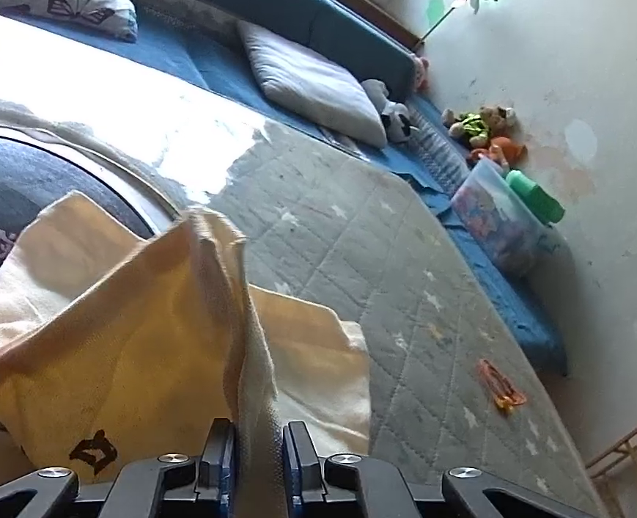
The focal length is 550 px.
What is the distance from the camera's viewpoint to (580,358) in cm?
185.4

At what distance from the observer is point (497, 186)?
1965 millimetres

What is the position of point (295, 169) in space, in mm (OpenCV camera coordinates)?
(-24, -100, 610)

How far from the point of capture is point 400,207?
0.741m

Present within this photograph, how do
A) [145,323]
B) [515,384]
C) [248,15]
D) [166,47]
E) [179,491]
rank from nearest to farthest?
[179,491]
[145,323]
[515,384]
[166,47]
[248,15]

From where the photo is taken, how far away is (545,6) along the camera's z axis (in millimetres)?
2165

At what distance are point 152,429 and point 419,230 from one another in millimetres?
593

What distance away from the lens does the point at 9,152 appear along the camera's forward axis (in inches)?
13.09

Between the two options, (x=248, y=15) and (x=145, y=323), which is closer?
(x=145, y=323)

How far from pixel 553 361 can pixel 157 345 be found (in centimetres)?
190.5

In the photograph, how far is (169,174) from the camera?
1.433 ft

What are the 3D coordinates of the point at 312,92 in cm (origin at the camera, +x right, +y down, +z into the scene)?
(-1.2, -56.8, 182.8)

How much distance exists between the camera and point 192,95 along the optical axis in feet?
1.937

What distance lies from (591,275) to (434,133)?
0.895 meters

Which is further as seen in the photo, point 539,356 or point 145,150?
point 539,356

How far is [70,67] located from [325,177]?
317 mm

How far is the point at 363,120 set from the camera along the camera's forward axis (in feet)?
6.429

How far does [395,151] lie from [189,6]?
993mm

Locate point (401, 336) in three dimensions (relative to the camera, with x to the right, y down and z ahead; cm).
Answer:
(7.4, 6.7, 47.9)

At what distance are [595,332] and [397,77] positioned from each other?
1.416 metres

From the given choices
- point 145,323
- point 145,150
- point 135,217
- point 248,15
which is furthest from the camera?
point 248,15

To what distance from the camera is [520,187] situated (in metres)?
1.902

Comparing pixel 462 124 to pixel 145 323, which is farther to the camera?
pixel 462 124
